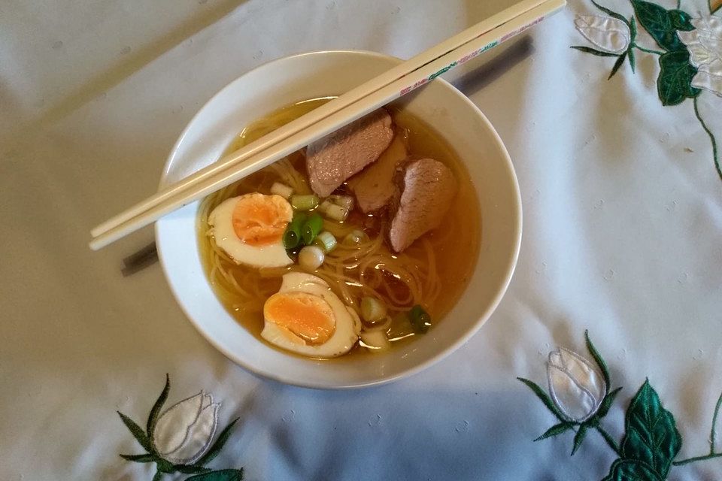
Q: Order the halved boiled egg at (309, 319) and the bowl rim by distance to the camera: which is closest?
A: The bowl rim is nearer the lens.
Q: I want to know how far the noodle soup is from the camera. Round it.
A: The depth is 35 cm.
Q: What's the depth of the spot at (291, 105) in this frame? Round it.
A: Roughly 34 cm.
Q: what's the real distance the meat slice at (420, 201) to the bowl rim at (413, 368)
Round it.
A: ~11 cm
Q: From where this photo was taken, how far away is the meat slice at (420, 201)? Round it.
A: Depth: 34 cm.
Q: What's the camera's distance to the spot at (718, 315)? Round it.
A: 31 cm or so.
